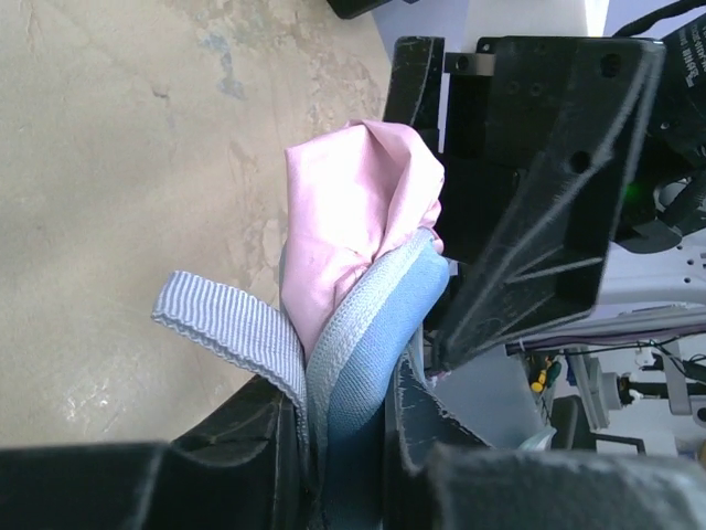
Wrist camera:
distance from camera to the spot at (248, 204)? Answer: 16.0in
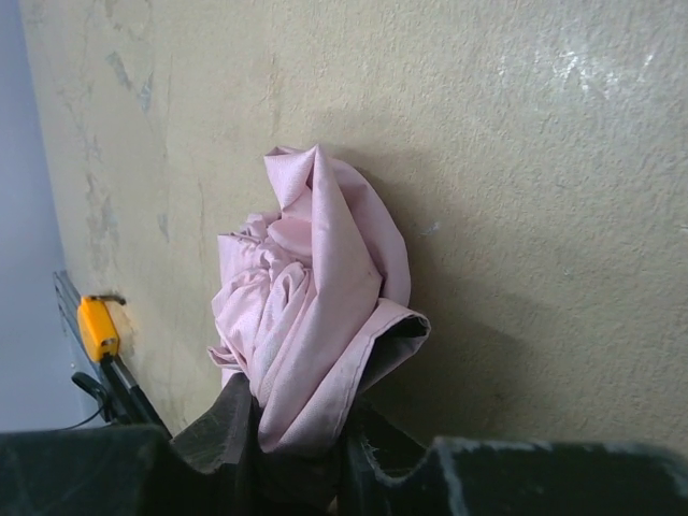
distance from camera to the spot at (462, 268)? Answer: 4.5in
